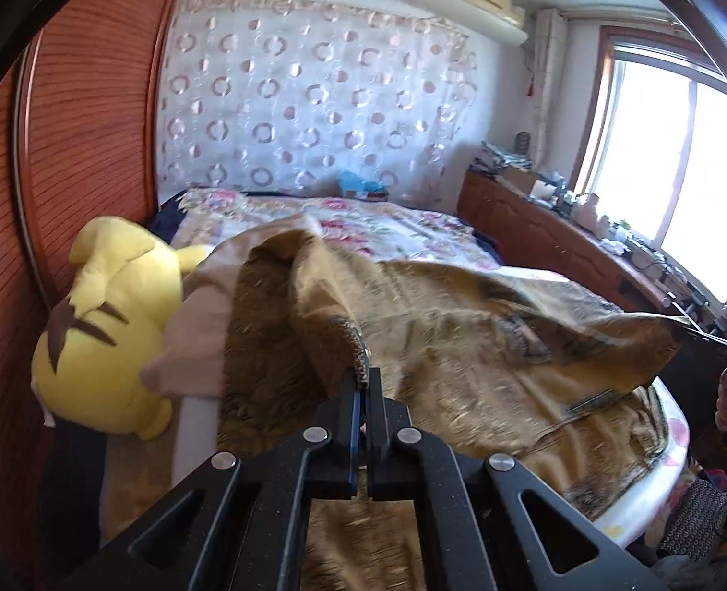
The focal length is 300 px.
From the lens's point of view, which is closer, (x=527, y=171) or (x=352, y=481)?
(x=352, y=481)

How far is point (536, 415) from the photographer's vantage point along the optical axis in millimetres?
195

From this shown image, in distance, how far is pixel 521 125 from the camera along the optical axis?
6.011 feet

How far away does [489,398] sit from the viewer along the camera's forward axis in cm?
20.4

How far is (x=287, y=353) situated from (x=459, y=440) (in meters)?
0.13

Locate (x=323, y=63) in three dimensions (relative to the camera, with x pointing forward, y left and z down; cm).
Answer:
(141.3, 24.8, -144.3)

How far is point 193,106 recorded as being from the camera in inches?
52.67

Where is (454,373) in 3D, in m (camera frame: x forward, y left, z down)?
(0.219, -0.071, 0.061)

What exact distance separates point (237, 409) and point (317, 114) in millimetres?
1904

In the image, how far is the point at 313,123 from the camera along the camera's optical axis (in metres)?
1.65

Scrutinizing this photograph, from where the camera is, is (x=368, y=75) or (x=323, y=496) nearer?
(x=323, y=496)

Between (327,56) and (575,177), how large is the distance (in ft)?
5.77

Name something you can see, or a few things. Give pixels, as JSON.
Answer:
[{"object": "yellow plush toy", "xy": [107, 328]}]

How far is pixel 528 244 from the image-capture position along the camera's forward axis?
155.2 centimetres

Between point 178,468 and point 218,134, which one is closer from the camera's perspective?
point 178,468

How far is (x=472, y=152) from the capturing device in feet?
6.46

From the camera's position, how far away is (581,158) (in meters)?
1.39

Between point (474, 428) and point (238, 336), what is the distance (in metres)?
0.18
